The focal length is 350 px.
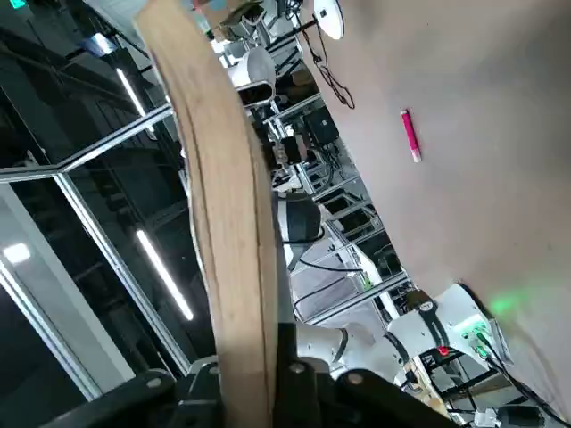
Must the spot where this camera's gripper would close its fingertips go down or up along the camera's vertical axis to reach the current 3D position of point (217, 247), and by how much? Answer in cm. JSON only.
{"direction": "up", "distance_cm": 4.6}

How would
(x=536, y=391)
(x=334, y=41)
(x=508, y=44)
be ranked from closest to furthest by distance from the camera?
(x=508, y=44) → (x=536, y=391) → (x=334, y=41)

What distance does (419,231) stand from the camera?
1086mm

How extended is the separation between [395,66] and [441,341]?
677 millimetres

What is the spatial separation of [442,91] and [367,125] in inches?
19.40

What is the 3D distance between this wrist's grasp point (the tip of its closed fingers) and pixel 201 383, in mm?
56

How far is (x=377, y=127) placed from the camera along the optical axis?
1.002 metres

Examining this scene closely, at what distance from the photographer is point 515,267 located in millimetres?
641

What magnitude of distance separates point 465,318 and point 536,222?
0.428 metres

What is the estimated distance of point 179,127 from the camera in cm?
9.2

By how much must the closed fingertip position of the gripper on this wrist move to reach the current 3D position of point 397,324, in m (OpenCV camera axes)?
(0.307, 0.238, 0.771)

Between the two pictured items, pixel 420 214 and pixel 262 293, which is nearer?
pixel 262 293

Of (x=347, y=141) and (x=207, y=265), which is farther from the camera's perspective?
(x=347, y=141)

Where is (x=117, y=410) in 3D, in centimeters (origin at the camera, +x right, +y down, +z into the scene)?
(-4.5, 5.2, 9.2)

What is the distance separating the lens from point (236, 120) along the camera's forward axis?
0.092 metres

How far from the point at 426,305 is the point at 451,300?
0.062 m

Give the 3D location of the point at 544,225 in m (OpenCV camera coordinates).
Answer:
(0.381, 0.014, 0.506)

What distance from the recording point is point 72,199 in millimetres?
1451

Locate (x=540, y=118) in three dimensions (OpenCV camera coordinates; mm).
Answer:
(312, -120, 421)

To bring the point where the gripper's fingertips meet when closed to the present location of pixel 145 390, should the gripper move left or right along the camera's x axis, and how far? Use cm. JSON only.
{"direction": "left", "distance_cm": 3.3}

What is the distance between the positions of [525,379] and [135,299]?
58.03 inches

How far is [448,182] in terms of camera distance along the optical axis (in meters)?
0.737

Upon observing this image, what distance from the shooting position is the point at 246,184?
9.2 centimetres

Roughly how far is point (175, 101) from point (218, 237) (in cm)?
3.8

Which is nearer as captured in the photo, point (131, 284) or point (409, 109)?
point (409, 109)

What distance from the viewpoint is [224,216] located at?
0.303 ft

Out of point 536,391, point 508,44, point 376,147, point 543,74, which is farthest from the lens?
point 376,147
